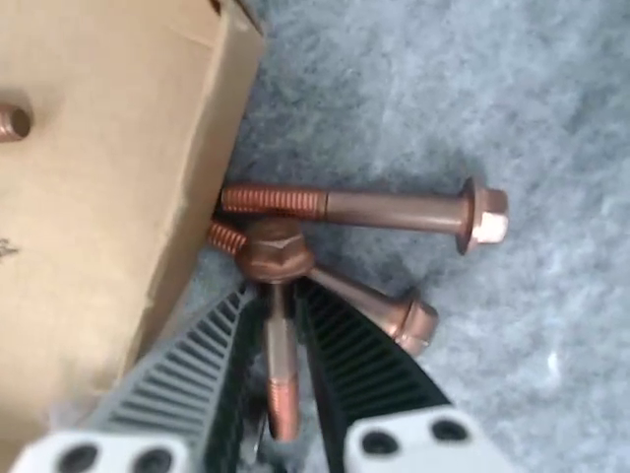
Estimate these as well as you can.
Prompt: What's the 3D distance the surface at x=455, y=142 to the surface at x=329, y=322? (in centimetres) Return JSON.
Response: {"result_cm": 6.0}

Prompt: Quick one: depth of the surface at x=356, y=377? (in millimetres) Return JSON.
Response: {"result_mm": 89}

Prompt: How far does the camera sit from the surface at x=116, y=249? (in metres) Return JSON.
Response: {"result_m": 0.135}

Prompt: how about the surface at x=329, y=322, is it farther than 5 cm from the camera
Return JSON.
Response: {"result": true}

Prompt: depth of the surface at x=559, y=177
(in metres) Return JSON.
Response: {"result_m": 0.121}

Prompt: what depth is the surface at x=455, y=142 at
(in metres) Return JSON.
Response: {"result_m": 0.122}

